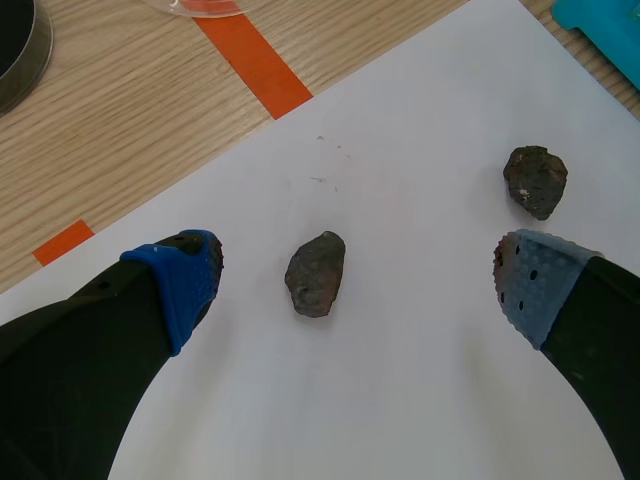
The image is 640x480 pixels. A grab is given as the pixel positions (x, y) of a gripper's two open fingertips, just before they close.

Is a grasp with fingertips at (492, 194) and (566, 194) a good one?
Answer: Yes

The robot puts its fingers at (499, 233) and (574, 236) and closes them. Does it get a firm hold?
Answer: No

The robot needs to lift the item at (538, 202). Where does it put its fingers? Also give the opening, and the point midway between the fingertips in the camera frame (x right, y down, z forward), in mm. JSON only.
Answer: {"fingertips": [[483, 185], [571, 192]], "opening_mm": 38, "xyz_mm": [84, -24, 159]}

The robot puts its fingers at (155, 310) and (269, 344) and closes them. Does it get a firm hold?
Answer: No

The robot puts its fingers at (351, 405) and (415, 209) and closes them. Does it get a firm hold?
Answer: No

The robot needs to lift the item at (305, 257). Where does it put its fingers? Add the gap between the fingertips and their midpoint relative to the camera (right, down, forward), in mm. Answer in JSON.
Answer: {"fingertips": [[257, 259], [366, 288]], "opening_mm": 40, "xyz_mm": [-4, 10, 141]}

